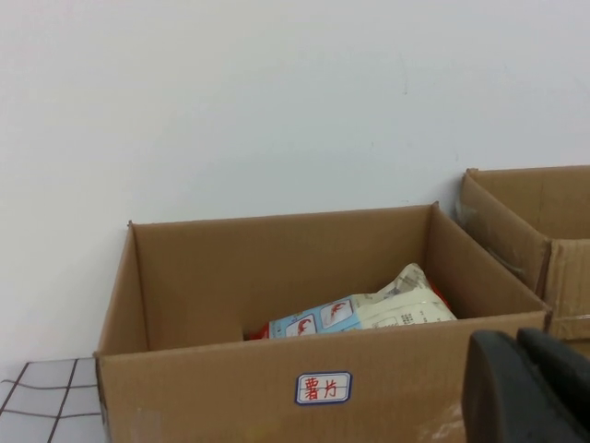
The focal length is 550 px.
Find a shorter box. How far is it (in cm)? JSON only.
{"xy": [231, 387], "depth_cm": 35.9}
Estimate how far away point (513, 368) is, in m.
0.09
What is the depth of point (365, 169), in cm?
55.8
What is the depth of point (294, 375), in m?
0.36
